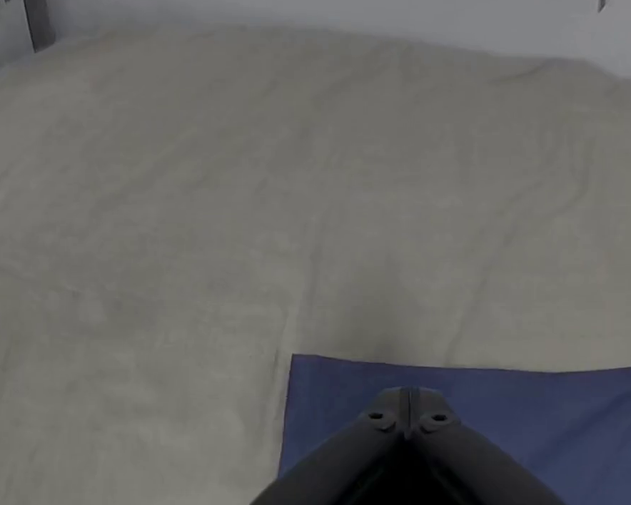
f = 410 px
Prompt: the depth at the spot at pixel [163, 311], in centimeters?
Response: 31.1 centimeters

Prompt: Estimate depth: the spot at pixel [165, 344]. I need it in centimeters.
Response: 29.0 centimeters

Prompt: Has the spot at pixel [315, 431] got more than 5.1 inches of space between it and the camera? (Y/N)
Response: Y

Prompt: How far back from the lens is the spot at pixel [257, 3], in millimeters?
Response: 885 millimeters

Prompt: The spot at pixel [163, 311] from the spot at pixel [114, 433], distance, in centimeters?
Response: 10.2 centimeters

